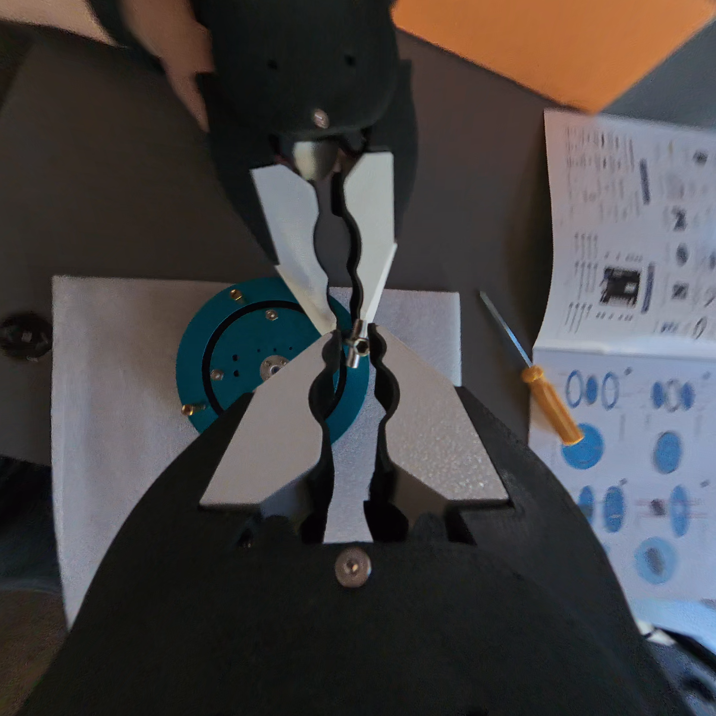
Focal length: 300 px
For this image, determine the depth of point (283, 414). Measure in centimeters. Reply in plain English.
Seen from the camera, point (283, 414) lies at a depth of 9 centimeters.
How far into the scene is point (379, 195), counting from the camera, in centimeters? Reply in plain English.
Measured from the camera, point (379, 195) is 15 centimeters away.
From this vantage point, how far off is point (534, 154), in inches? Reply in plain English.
Looking through the camera, point (534, 154) is about 10 inches away.
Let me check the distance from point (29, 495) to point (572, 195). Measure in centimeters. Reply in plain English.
distance from point (29, 495) to point (572, 195) is roughly 57 centimeters
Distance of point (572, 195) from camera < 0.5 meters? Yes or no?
yes
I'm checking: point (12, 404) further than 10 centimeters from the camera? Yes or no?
yes
